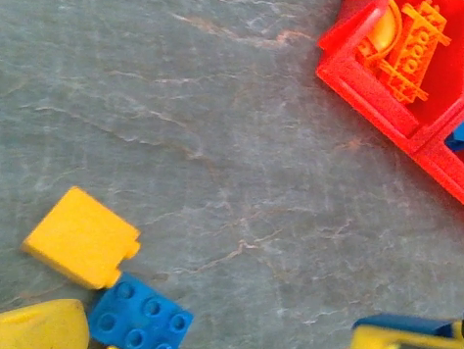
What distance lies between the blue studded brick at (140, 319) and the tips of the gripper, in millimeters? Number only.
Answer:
122
